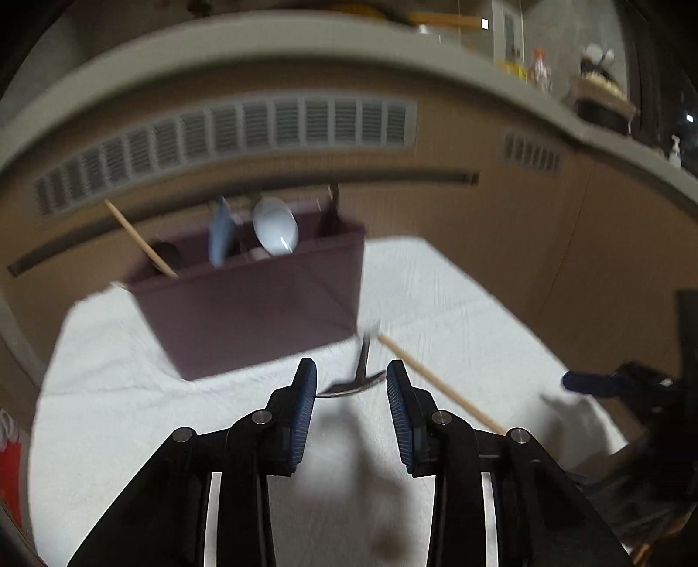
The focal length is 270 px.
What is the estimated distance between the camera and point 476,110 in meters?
0.331

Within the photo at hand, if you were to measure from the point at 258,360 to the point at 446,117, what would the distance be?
414 mm

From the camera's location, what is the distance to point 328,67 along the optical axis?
239 millimetres

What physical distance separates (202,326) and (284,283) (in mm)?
70

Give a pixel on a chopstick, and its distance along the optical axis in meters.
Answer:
(138, 240), 0.170 meters

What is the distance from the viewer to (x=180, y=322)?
16.5 centimetres

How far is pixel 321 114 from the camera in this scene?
27.5 cm

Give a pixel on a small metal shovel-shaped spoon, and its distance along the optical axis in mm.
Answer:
[351,385], 211 mm

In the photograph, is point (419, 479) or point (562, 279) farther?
point (562, 279)

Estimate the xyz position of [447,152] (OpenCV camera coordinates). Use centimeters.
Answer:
(15.5, -22.5, 36.4)

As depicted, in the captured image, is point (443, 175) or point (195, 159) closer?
point (195, 159)

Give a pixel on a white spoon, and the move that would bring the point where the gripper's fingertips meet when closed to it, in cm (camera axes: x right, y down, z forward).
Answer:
(275,225), offset (-5.9, -9.1, 7.5)

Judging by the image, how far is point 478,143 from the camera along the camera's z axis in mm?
371

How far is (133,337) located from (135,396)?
85mm

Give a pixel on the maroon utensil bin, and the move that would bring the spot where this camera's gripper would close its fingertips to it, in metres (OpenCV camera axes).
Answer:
(261, 317), offset (-0.066, -0.017, 0.063)

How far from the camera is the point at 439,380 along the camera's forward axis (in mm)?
214

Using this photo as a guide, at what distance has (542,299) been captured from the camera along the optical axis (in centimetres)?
71.5

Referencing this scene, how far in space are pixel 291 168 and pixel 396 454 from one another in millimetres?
325

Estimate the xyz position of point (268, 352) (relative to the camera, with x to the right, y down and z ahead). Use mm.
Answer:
(-69, 49, 216)

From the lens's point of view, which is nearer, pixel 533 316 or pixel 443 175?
pixel 443 175

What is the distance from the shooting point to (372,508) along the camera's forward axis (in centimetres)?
13.0
